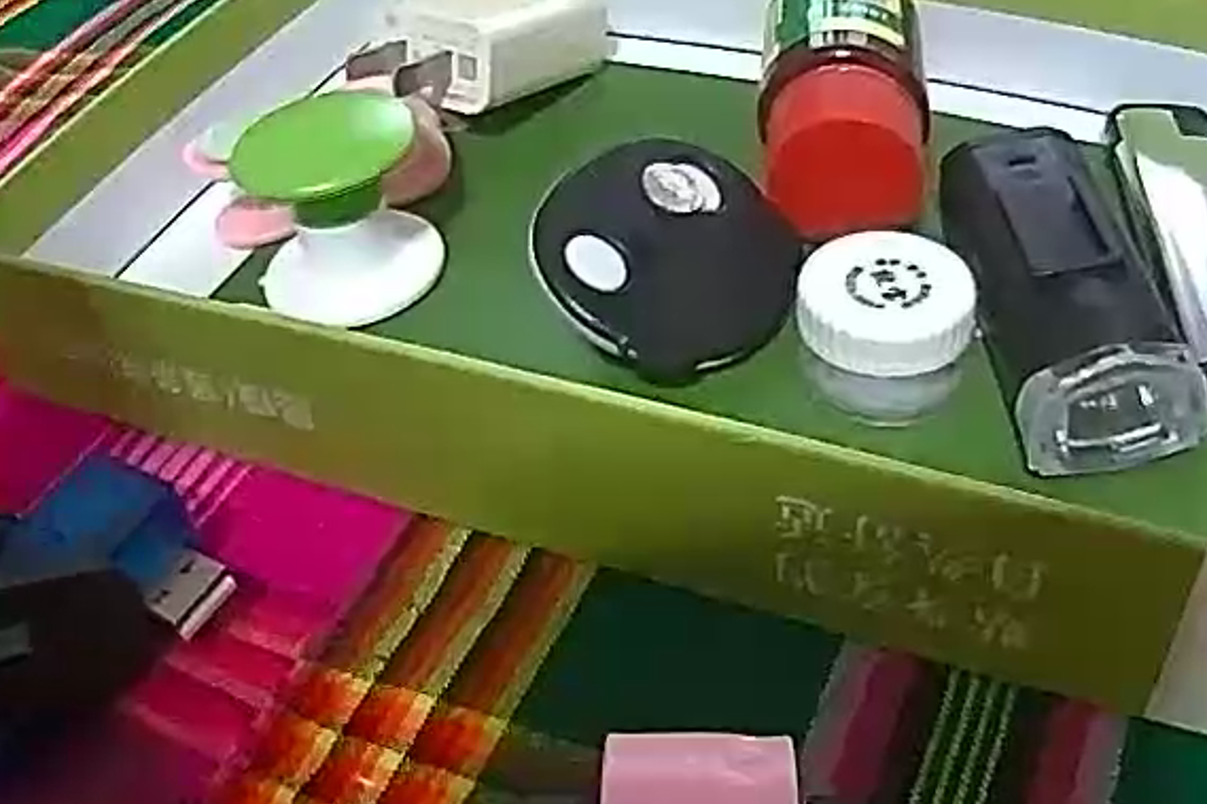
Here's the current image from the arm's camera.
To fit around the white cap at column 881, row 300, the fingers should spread 2.6 cm.
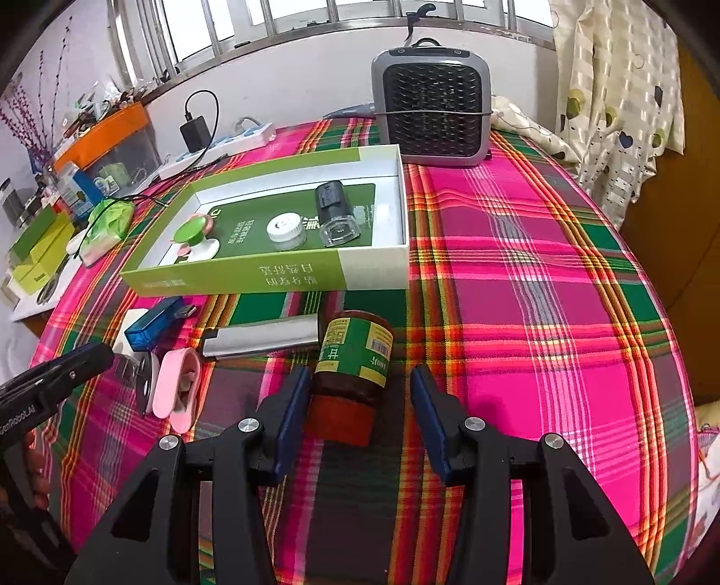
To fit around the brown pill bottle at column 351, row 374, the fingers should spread 3.0 cm.
